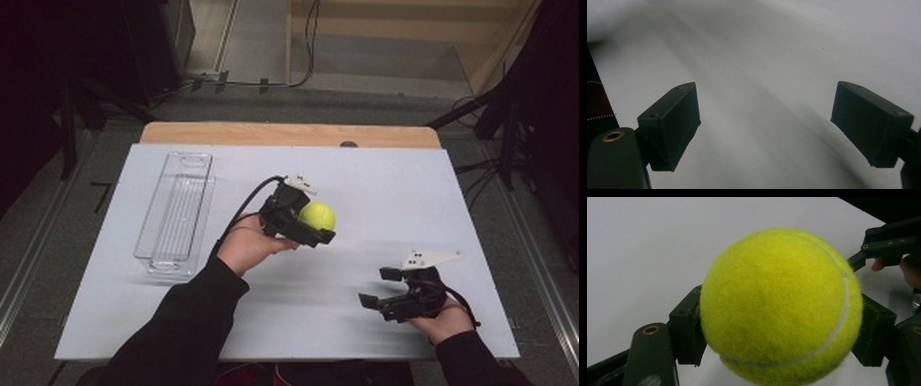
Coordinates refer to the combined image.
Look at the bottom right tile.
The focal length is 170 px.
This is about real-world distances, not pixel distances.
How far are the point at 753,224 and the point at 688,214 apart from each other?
96 mm

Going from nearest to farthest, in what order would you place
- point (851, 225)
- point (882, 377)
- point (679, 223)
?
point (882, 377) → point (679, 223) → point (851, 225)

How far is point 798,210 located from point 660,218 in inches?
8.75

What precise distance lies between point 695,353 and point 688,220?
0.721ft

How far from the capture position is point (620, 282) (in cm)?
18.5

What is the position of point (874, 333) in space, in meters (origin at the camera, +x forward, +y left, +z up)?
(0.074, -0.053, -0.018)

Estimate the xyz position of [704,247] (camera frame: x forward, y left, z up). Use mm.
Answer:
(227, 67, 58)

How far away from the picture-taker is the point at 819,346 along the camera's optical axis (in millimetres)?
57

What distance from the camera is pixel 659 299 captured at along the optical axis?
0.610ft

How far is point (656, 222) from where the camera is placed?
0.749ft

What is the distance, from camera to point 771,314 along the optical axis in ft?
0.185

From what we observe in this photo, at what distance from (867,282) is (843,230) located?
104 mm

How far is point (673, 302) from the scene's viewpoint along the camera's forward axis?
18.8 centimetres

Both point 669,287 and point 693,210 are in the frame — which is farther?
point 693,210

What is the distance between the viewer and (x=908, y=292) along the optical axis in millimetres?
268

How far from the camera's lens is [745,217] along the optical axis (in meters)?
0.266

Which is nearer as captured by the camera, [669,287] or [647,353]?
[647,353]
